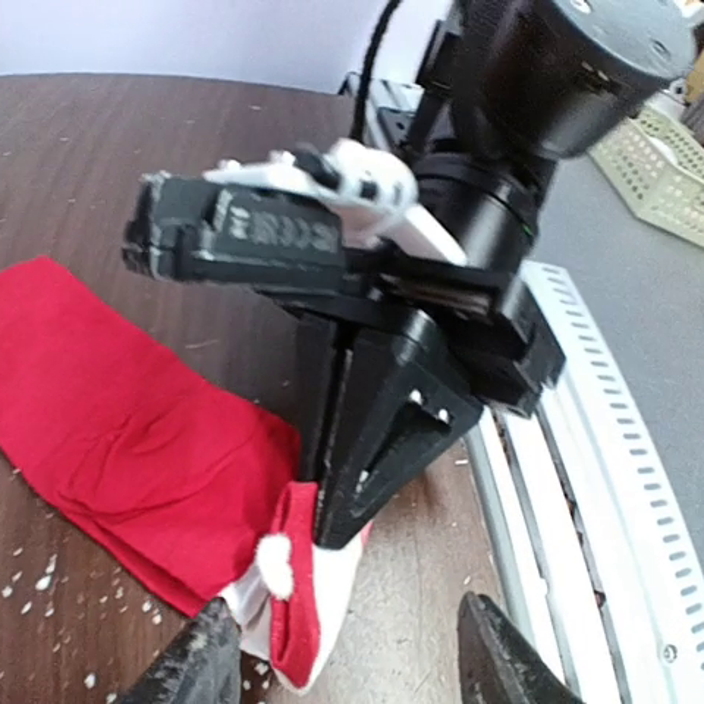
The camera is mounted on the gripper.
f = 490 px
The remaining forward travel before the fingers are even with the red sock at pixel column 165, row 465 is 8.5cm.
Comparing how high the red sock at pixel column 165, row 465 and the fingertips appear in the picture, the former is higher.
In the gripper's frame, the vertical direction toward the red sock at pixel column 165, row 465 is down.
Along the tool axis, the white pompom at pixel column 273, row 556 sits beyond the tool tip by 4.8cm.
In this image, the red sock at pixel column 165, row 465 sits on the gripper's left.
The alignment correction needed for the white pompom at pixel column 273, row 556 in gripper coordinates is 2.4cm left and 3.3cm down.
